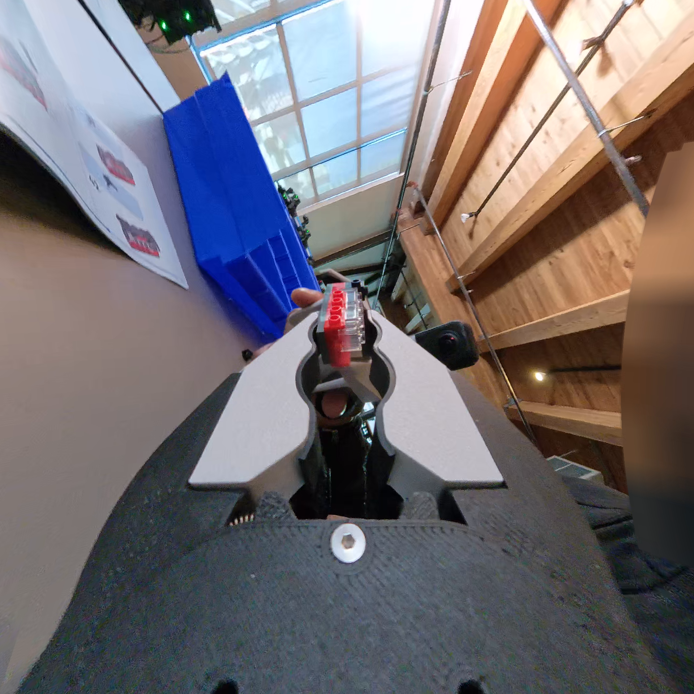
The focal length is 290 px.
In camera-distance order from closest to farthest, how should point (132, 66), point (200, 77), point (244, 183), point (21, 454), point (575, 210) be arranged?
point (21, 454) → point (244, 183) → point (132, 66) → point (200, 77) → point (575, 210)

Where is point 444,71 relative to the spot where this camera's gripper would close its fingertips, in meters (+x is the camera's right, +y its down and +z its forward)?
(1.017, -2.861, 2.887)

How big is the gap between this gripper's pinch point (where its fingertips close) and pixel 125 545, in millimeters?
119

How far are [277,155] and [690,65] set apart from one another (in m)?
3.326

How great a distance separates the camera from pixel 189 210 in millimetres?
320

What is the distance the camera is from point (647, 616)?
0.192 m

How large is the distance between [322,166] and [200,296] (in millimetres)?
4304

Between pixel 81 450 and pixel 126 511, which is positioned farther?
pixel 81 450

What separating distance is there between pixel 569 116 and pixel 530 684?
11.970 feet

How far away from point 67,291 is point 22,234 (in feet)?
0.086

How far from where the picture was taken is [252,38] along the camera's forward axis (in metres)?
2.290

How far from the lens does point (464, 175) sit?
13.146ft

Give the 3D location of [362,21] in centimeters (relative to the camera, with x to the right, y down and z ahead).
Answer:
(12.7, -275.1, 245.8)

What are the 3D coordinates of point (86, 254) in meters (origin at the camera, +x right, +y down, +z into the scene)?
(-0.138, -0.049, 0.154)

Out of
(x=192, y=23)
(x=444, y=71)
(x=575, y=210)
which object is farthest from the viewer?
(x=444, y=71)

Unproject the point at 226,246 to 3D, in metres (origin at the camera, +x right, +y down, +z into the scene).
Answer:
(-0.121, -0.101, 0.293)

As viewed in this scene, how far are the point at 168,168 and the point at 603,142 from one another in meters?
2.471

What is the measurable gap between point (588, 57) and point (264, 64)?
8.227ft

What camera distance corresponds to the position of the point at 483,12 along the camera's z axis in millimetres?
2510

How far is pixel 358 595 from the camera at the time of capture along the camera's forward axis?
0.146ft

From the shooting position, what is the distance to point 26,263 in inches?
4.71

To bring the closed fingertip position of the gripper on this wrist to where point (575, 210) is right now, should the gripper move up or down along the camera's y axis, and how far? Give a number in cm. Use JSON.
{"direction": "up", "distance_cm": 126.3}

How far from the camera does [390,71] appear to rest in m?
2.952

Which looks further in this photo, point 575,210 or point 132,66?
point 575,210

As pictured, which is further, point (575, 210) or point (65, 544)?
point (575, 210)

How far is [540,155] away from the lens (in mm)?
2866

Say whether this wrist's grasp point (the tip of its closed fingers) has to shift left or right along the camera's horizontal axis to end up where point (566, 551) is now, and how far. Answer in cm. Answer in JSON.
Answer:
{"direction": "right", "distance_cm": 3.9}
